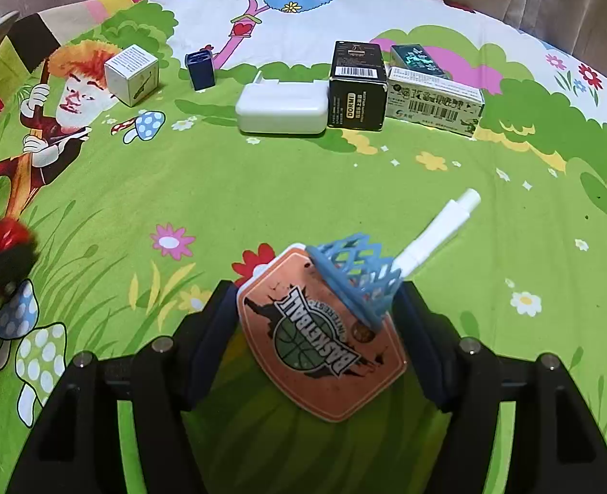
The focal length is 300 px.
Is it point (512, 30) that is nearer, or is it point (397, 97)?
point (397, 97)

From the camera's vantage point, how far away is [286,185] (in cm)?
16.3

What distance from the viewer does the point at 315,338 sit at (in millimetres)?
103

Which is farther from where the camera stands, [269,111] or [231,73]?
[231,73]

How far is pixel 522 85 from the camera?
0.683 feet

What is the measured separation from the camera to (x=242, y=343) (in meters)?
0.116

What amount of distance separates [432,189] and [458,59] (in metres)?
0.190

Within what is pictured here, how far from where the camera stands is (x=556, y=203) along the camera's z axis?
14.7cm

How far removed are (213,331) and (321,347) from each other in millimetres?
38

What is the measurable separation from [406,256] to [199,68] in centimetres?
23.2

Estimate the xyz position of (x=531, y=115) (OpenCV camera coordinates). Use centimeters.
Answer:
(21.3, -11.5, 19.5)

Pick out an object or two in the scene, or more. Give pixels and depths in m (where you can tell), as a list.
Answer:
- basketball hoop (326,334)
- desk (312,199): 0.157 m

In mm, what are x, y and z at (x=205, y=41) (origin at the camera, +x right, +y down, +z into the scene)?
(-120, -238, 275)

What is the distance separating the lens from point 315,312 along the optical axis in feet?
0.351

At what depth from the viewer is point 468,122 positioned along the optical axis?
6.94 inches

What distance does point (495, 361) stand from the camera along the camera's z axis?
2.59 inches

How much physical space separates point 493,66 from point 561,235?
0.663 ft

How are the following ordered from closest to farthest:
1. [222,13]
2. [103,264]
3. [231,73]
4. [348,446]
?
[348,446], [103,264], [231,73], [222,13]
